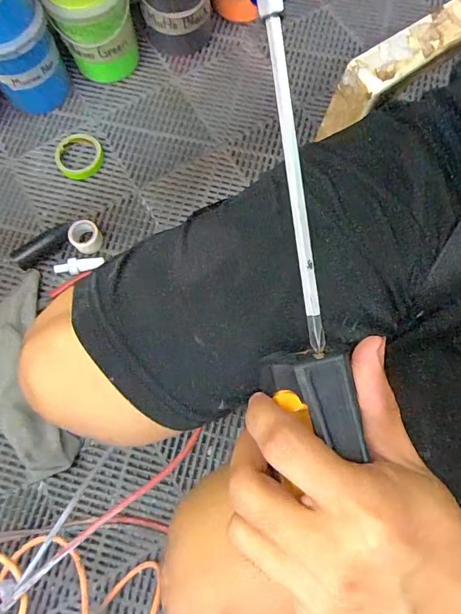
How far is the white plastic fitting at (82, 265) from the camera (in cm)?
79.3
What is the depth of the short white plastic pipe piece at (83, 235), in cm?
80.1
